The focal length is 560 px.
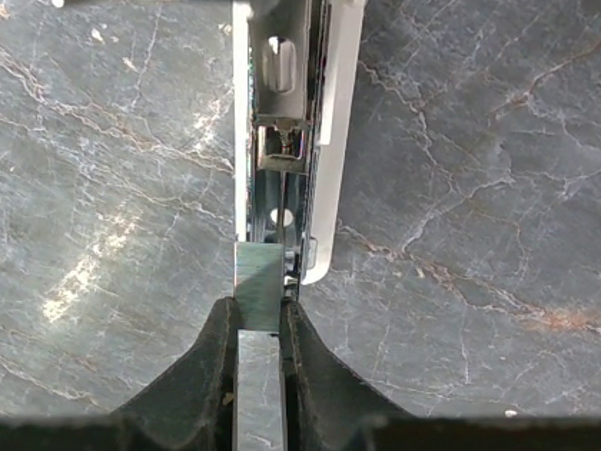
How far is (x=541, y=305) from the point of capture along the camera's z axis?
7.43 inches

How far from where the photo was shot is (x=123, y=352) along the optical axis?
22.8cm

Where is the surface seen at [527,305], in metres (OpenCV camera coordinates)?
(0.075, 0.027, 0.189)

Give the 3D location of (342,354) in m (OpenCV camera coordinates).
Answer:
(0.016, 0.049, 0.214)

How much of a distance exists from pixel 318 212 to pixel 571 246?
3.03 inches

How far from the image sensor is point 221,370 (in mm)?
95

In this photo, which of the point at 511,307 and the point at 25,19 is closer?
the point at 25,19

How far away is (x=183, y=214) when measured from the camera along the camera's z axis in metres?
0.179

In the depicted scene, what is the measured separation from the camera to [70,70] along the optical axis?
15.2cm

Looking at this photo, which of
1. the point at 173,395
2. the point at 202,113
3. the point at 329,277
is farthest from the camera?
the point at 329,277

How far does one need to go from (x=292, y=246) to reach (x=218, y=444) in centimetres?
7.9

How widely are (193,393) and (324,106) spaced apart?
2.75 inches

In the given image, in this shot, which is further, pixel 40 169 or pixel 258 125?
pixel 40 169

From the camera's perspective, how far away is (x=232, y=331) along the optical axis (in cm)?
11.8

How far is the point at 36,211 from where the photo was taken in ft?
0.607

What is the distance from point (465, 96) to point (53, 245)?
0.144 m

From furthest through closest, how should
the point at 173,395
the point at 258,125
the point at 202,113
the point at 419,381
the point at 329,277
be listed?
1. the point at 419,381
2. the point at 329,277
3. the point at 202,113
4. the point at 258,125
5. the point at 173,395

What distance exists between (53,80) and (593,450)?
15.9 cm

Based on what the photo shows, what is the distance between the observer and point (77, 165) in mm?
172

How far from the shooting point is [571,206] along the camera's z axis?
164 mm

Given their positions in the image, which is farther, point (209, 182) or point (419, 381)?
point (419, 381)

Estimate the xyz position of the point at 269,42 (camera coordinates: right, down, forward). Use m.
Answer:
(-0.006, -0.037, 0.113)

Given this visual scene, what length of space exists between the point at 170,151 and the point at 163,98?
0.66 inches
